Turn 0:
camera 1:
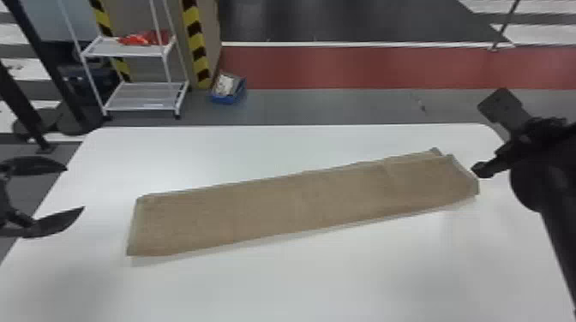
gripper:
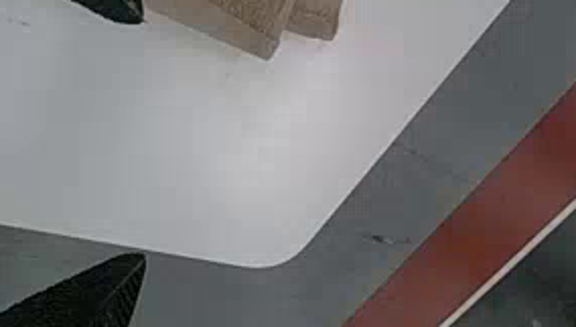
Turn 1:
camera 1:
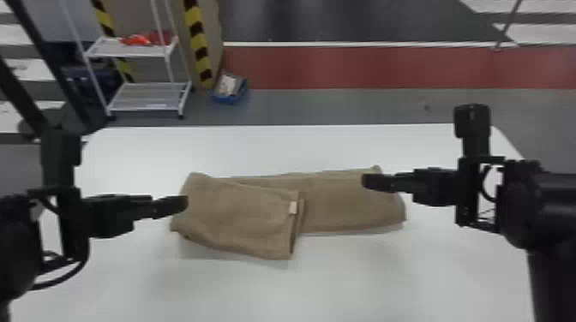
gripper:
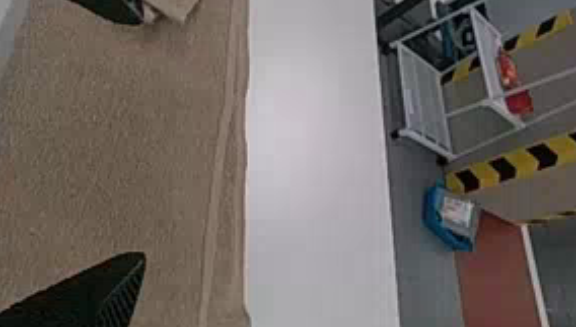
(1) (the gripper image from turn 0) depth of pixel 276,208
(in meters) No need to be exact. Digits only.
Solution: 0.4
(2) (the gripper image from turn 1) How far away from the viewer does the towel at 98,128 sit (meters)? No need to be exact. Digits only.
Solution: 0.3
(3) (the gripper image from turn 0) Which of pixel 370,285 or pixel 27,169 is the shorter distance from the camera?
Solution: pixel 27,169
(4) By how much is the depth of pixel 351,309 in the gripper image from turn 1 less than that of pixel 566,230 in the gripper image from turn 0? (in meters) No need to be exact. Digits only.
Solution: 2.2
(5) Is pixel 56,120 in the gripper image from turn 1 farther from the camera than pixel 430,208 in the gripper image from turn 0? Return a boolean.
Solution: false
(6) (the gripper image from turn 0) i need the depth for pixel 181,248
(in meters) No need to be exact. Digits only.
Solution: 0.4
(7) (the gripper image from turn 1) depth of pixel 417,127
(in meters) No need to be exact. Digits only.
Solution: 2.1
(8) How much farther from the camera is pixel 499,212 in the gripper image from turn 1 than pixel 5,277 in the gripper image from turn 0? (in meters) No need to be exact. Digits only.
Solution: 1.2
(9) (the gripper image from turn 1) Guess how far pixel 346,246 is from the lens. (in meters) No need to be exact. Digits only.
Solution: 0.4
